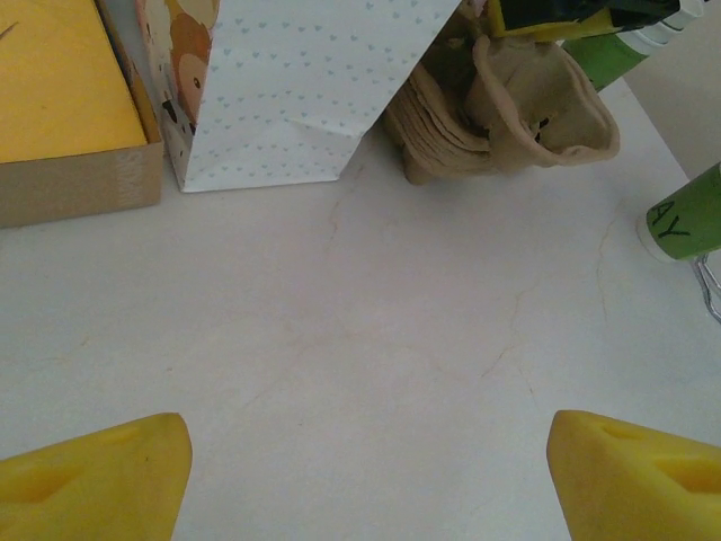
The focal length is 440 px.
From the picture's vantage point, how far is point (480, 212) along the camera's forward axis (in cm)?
38.8

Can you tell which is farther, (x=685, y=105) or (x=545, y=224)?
(x=685, y=105)

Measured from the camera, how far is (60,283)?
228 mm

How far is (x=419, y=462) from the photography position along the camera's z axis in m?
0.27

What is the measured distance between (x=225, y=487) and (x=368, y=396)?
95 millimetres

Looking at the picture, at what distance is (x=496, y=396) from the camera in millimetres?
314

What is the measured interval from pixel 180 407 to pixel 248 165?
0.479 feet

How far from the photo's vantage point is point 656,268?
1.544 ft

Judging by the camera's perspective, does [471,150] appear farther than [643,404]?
No

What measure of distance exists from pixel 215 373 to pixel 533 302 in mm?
259

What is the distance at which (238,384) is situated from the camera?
24.4 cm

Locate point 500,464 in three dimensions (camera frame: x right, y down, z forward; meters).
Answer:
(0.093, 0.129, 0.292)

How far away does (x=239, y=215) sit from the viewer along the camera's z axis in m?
0.29

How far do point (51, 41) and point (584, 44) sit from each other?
0.48 meters

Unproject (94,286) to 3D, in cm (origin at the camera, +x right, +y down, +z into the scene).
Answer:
(-14.2, 0.9, 23.4)

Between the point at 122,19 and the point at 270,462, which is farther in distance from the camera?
the point at 122,19

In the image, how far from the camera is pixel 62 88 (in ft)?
0.82

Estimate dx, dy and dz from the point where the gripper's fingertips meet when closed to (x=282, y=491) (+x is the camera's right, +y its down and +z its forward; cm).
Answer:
(-4.3, 8.2, 13.7)

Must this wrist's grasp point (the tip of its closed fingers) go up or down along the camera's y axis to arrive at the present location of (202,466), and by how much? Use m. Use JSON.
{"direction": "down", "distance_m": 0.064}

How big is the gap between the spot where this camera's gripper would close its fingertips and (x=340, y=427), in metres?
0.17

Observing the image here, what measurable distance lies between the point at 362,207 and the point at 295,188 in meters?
0.05

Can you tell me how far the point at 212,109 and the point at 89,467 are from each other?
19.3cm

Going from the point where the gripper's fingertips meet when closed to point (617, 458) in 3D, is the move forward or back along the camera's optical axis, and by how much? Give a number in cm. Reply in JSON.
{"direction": "back", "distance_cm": 2.4}

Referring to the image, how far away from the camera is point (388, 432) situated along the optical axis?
0.27 m

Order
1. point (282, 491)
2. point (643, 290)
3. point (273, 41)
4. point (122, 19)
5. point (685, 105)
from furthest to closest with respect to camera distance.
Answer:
point (685, 105)
point (643, 290)
point (122, 19)
point (282, 491)
point (273, 41)

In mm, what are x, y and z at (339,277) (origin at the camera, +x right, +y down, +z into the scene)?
(-15, 5, 300)

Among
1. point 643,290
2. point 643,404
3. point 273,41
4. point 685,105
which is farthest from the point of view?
point 685,105
